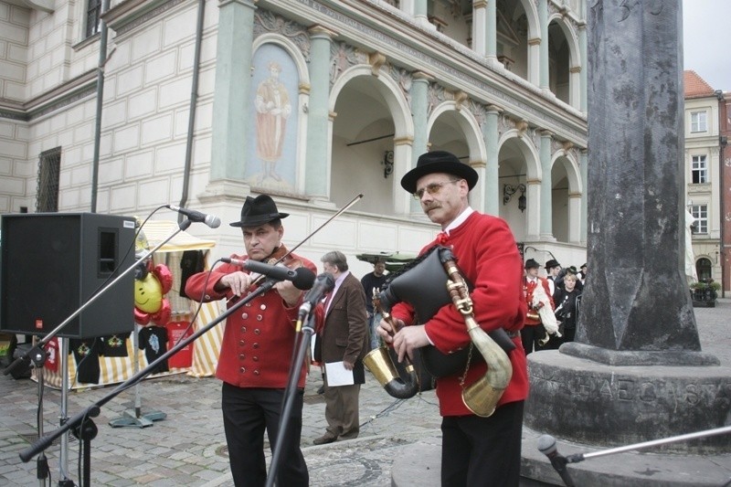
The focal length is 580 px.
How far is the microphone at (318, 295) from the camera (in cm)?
230.5
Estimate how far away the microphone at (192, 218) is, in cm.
353.5
